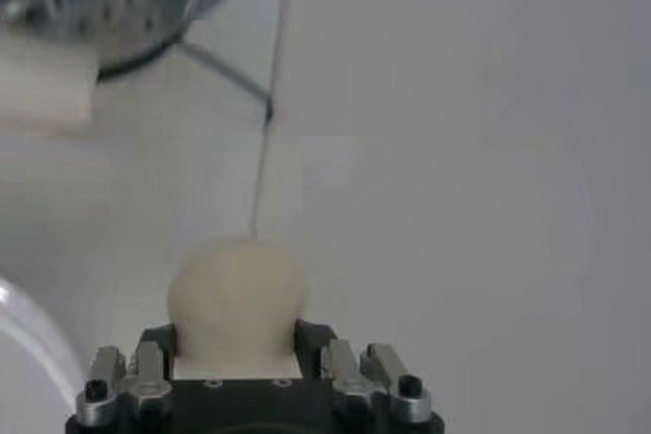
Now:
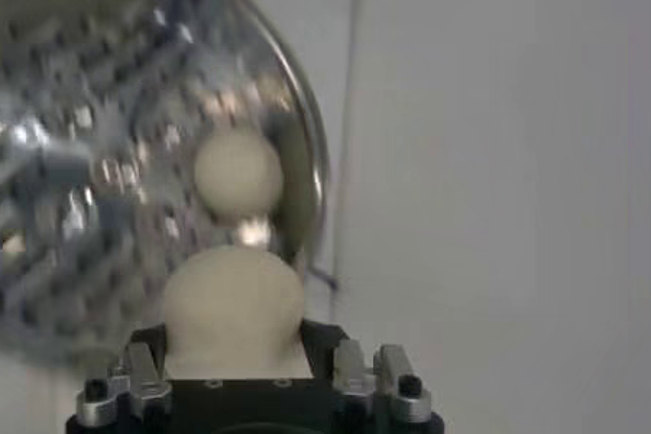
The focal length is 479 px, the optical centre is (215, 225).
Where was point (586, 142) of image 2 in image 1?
out of view
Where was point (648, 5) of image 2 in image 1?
out of view
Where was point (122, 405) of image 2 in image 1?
on the gripper
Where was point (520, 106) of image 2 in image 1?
out of view
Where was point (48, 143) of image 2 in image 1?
out of view
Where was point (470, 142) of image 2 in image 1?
out of view
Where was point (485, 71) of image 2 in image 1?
out of view
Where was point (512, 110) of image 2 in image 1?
out of view
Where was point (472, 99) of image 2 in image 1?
out of view
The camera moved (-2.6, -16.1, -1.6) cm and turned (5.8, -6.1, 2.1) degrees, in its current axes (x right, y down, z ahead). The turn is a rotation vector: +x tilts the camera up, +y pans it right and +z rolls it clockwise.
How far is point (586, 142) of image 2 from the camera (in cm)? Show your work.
Match in image 1: out of view, so can't triangulate
Depth by eye ≈ 40.5 cm
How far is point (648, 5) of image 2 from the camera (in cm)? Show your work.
Match in image 1: out of view, so can't triangulate
Depth by eye ≈ 39.1 cm
